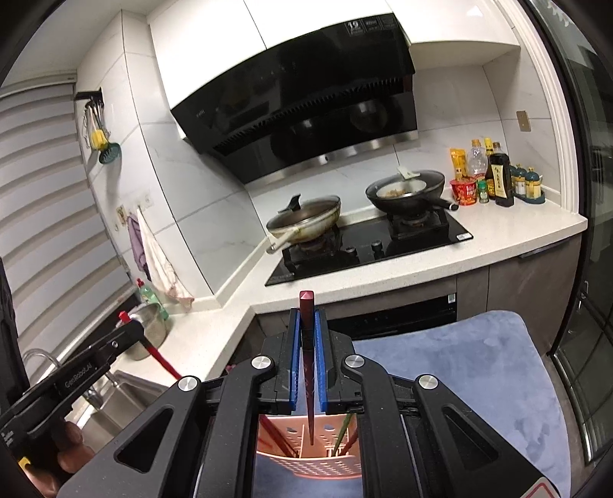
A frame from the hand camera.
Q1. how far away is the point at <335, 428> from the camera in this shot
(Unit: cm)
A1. Estimated at 27.7 cm.

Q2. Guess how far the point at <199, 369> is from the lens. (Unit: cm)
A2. The depth is 55.1 cm.

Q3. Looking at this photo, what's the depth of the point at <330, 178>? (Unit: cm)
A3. Roughly 113.2 cm.

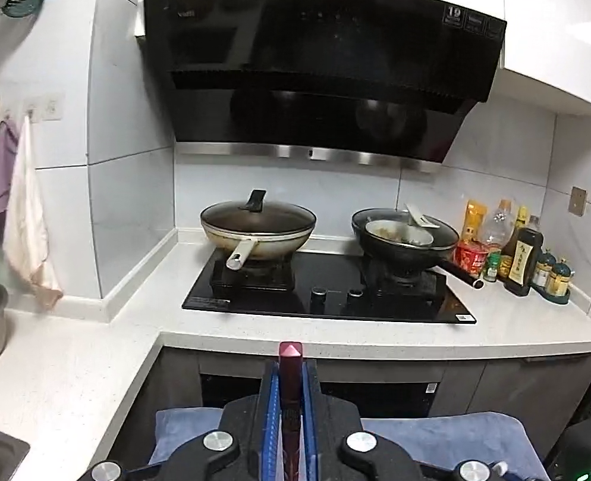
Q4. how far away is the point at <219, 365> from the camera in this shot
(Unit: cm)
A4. Estimated at 79.3 cm.

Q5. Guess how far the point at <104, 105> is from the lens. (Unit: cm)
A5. The depth is 68.2 cm.

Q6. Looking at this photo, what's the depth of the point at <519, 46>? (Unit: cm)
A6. Roughly 73.2 cm.

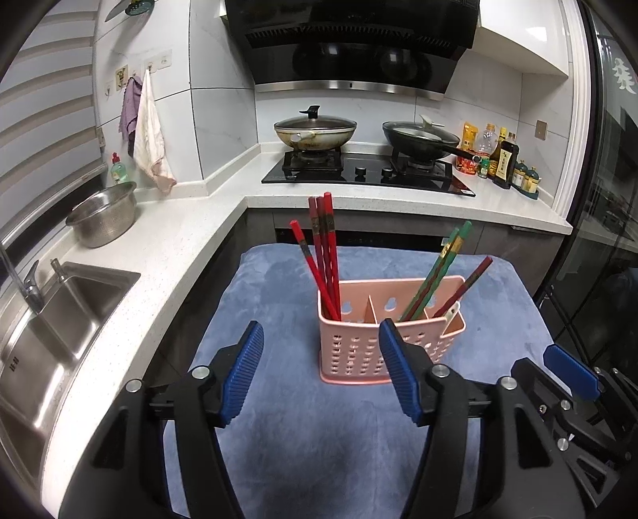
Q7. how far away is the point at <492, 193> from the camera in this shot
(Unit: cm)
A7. Estimated at 80.3 cm.

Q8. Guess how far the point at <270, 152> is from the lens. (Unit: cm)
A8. The depth is 117.0 cm.

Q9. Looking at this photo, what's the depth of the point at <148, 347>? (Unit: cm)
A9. Roughly 30.7 cm.

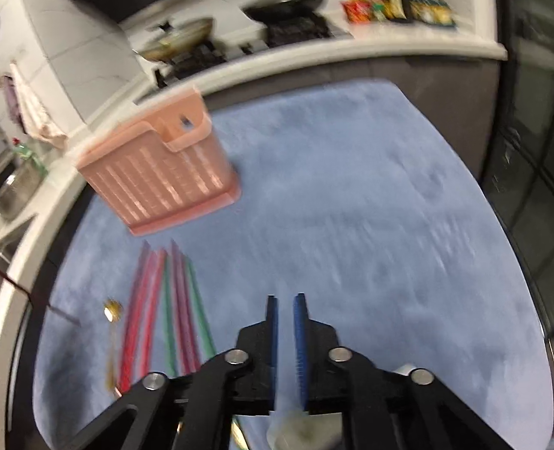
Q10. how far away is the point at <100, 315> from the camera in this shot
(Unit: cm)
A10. Estimated at 29.3 cm.

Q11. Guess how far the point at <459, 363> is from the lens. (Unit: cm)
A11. The depth is 15.6 cm.

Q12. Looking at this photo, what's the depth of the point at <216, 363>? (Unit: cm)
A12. Roughly 7.1 cm.

